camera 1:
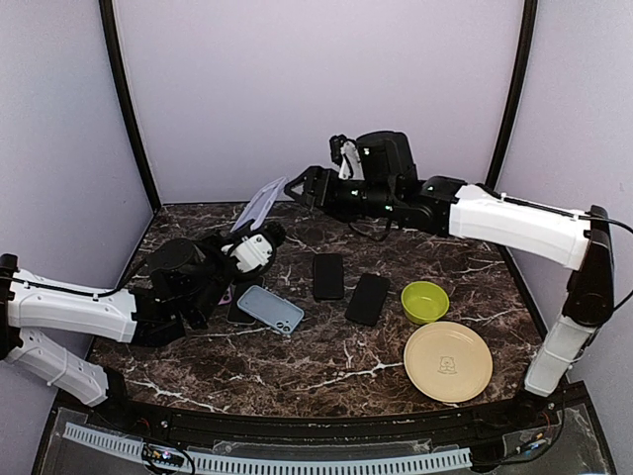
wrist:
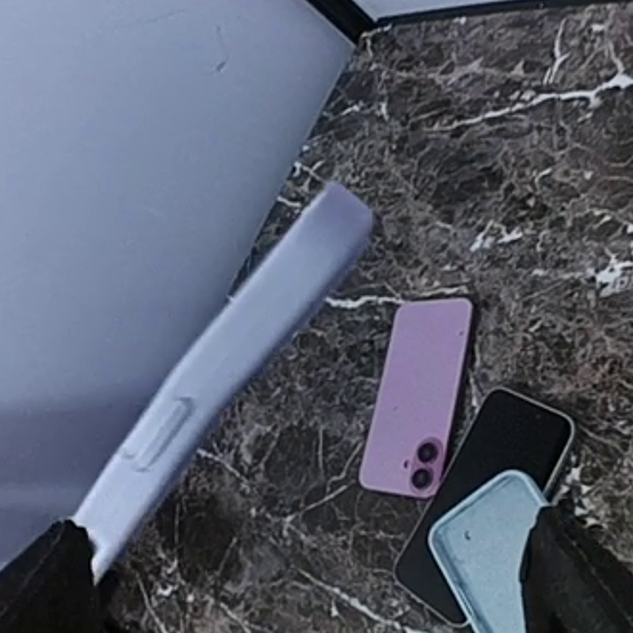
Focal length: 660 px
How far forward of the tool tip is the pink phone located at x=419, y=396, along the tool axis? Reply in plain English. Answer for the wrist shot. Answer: That'd be 29.2 centimetres.
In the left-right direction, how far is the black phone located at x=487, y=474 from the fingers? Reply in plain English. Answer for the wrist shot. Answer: Maybe 11.0 centimetres to the right.
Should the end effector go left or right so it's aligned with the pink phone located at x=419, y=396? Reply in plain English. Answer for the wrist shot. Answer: Right, as far as I can tell.
